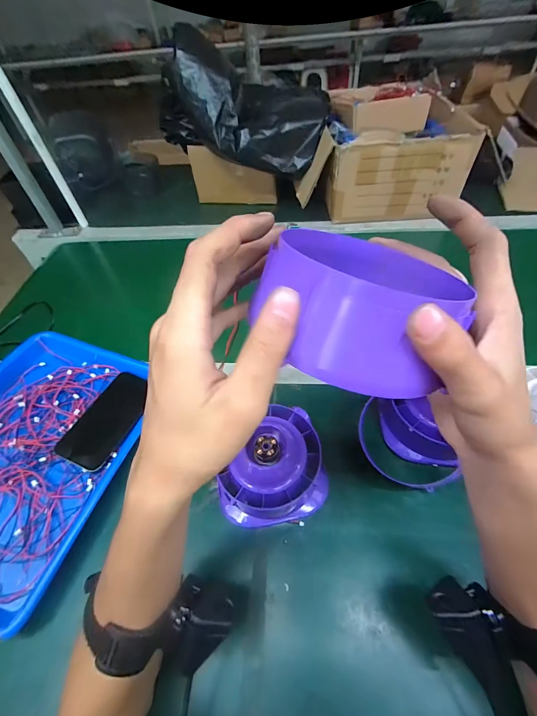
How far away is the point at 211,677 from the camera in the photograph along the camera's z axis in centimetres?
29.6

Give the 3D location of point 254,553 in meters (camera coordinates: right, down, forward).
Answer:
(-0.016, 0.222, 0.353)

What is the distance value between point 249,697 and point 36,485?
0.328 metres

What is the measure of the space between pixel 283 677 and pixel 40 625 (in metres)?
0.266

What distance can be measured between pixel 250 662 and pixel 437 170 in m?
0.865

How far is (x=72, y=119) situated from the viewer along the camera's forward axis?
84.1 cm

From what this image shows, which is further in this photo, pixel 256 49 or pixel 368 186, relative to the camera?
pixel 256 49

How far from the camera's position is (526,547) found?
188mm

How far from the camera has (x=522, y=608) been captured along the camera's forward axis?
0.207 metres

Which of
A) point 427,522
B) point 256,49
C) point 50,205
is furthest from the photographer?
point 256,49

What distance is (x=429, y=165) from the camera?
0.650 meters

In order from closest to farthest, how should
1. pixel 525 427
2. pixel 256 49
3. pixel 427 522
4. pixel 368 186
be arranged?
pixel 525 427
pixel 427 522
pixel 368 186
pixel 256 49

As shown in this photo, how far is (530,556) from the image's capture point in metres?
0.189

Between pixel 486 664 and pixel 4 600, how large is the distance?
46.7 centimetres

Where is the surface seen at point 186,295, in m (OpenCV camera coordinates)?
(-0.039, -0.029, 0.146)

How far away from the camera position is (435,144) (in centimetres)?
62.2

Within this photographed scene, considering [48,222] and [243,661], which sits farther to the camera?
[48,222]

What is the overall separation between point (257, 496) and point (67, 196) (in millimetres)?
858

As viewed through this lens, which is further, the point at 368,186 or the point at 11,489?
the point at 368,186

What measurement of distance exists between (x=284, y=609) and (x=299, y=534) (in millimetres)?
71

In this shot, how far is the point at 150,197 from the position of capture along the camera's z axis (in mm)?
978

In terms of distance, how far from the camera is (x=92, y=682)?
0.221 metres

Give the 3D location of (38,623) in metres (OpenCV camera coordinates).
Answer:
(-0.248, 0.287, 0.337)
